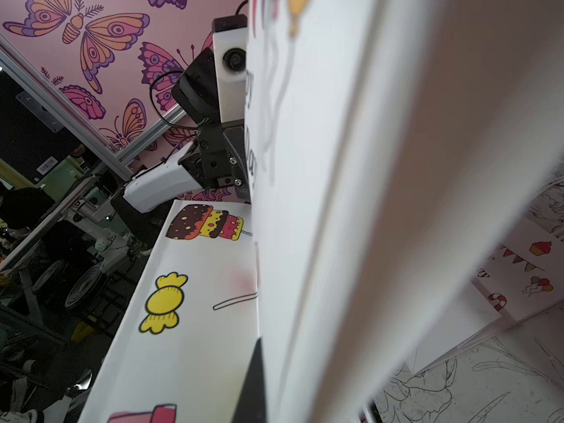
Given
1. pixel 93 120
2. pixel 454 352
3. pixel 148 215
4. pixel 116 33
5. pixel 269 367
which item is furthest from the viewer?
pixel 93 120

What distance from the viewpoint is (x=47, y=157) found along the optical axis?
0.737 meters

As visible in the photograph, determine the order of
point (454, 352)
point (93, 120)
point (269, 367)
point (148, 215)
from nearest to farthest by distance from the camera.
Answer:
1. point (269, 367)
2. point (454, 352)
3. point (148, 215)
4. point (93, 120)

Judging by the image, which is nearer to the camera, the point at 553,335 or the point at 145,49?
the point at 553,335

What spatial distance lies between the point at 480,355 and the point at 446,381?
2.19 inches

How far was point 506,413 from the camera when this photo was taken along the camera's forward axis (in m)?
0.357

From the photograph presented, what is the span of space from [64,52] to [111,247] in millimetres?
903

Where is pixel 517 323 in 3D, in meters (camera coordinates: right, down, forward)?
(0.312, 0.138, 0.400)

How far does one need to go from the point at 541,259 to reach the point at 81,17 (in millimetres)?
923

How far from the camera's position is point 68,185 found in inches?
31.78

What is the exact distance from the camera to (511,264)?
441 mm

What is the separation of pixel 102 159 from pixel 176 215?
0.626m

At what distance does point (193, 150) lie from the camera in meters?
0.442

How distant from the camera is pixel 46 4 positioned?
21.30 inches

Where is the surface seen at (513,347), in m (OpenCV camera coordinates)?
(0.297, 0.162, 0.388)

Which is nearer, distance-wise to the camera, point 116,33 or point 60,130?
point 116,33

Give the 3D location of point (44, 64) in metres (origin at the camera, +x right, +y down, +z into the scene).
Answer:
(-0.529, -0.305, 0.591)

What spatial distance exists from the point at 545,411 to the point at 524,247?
20.0cm

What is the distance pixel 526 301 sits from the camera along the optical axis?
40.6cm

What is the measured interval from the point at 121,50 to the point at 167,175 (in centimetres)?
34.4

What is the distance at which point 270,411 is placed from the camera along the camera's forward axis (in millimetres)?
68

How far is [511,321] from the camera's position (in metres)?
0.402

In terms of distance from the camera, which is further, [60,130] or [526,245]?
[60,130]
